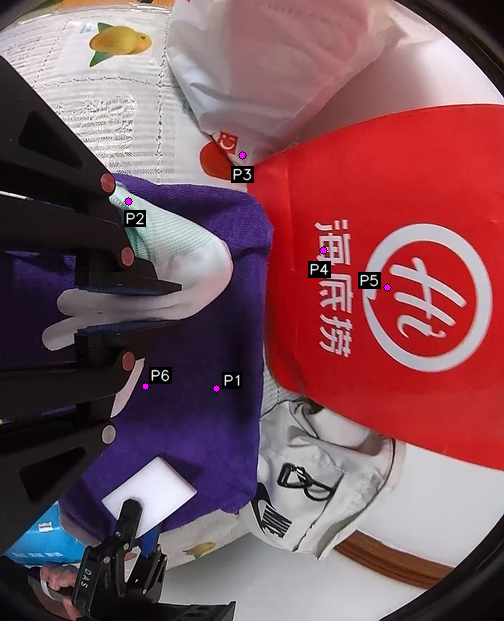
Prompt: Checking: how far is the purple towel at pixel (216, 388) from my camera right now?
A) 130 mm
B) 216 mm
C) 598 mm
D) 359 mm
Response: B

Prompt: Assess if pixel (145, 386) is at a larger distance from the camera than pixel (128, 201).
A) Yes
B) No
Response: A

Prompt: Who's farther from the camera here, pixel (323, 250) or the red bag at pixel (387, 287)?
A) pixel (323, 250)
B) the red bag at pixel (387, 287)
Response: A

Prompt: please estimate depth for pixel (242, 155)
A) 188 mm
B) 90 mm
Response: A

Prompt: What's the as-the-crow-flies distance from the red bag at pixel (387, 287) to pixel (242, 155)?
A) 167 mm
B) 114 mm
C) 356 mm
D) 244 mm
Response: A

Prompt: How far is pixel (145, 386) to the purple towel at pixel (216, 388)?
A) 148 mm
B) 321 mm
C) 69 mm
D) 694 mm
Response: C

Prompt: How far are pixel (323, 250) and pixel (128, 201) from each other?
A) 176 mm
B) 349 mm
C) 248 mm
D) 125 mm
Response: D

